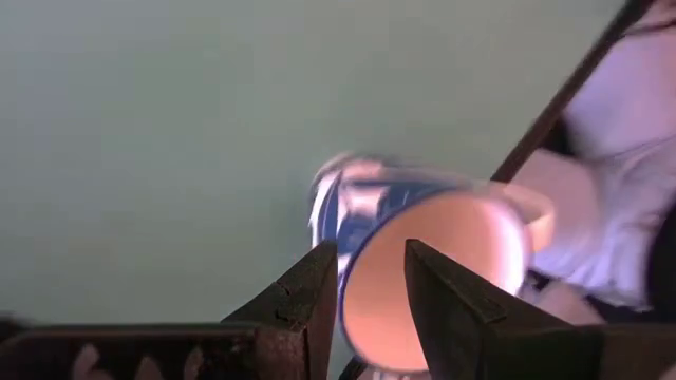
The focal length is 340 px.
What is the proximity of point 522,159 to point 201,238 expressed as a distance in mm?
251

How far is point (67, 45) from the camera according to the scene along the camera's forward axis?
161 millimetres

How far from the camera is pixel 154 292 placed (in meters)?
0.212

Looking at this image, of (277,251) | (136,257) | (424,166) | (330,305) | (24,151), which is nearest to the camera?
(330,305)

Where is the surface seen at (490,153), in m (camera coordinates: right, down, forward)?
(0.118, -0.032, 0.270)

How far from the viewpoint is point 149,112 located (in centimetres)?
18.1

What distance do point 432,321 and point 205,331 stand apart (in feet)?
0.197

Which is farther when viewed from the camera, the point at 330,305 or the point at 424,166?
the point at 424,166

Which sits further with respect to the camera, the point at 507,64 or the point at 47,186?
the point at 507,64

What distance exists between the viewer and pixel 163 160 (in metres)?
0.191

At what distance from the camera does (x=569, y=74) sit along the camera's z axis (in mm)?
266

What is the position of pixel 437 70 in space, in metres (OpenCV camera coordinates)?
(0.066, -0.084, 0.232)

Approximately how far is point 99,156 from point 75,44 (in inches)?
2.16

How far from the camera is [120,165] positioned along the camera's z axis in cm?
18.5

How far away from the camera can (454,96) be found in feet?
0.798

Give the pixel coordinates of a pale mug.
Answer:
(473, 245)

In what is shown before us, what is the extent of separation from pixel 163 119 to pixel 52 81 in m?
0.050

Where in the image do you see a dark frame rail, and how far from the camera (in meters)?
(559, 100), 0.270 meters

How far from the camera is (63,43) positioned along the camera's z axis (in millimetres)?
160
